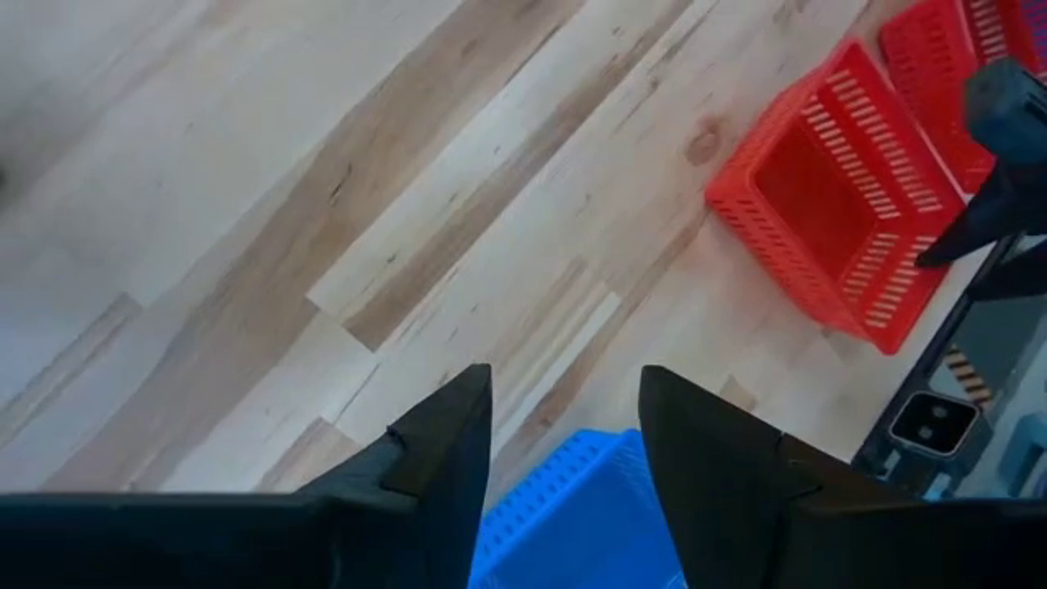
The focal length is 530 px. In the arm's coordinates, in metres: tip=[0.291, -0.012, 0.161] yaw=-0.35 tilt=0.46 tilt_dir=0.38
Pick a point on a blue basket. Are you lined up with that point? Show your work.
Blue basket: pixel (571, 524)
Spot straight below the gripper: (429, 321)
Offset right in the picture ≈ 0.083 m
Offset up in the picture ≈ -0.124 m
Picture right, in the arm's axes = (cos(yaw), sin(yaw)) = (cos(-0.35), sin(-0.35)) = (0.939, -0.343)
Picture up, in the arm's axes = (-sin(yaw), cos(yaw)) = (0.343, 0.939)
Move = offset right * picture right + offset up * picture up = 0.083 * (0.939, -0.343) + (-0.124) * (0.343, 0.939) = (0.035, -0.145) m
Goal = tip + move = (0.291, -0.012) + (0.035, -0.145) = (0.326, -0.157) m
Length of the move = sqrt(0.035^2 + (-0.145)^2) = 0.149 m
Lined up (within 0.02 m)? 0.149 >= 0.02, so no
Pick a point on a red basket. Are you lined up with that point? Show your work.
Red basket: pixel (835, 206)
Spot straight below the gripper: (429, 321)
Offset right in the picture ≈ 0.281 m
Offset up in the picture ≈ 0.070 m
Picture right, in the arm's axes = (cos(yaw), sin(yaw)) = (cos(-0.35), sin(-0.35)) = (0.939, -0.343)
Picture up, in the arm's axes = (-sin(yaw), cos(yaw)) = (0.343, 0.939)
Move = offset right * picture right + offset up * picture up = 0.281 * (0.939, -0.343) + 0.070 * (0.343, 0.939) = (0.288, -0.031) m
Goal = tip + move = (0.291, -0.012) + (0.288, -0.031) = (0.579, -0.043) m
Length of the move = sqrt(0.288^2 + (-0.031)^2) = 0.290 m
Lined up (within 0.02 m)? 0.290 >= 0.02, so no
